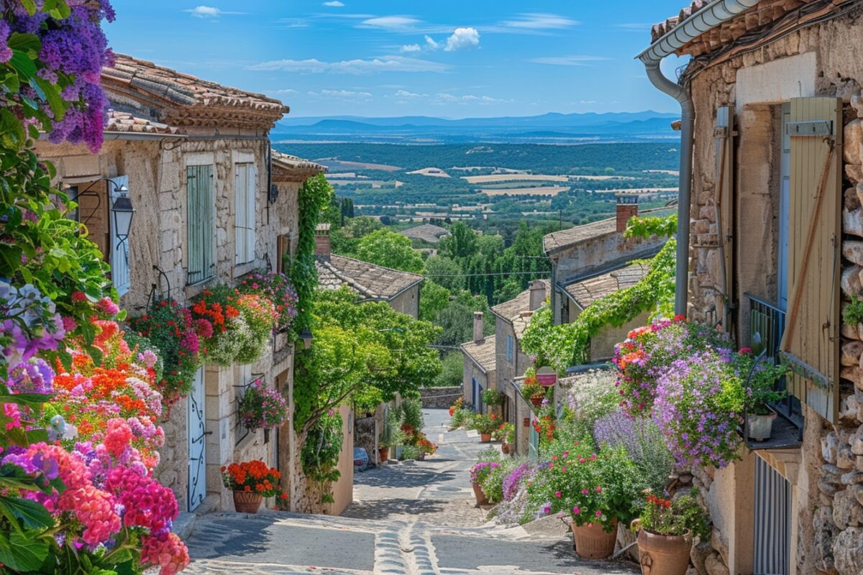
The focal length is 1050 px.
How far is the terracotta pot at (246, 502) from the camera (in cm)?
1220.3
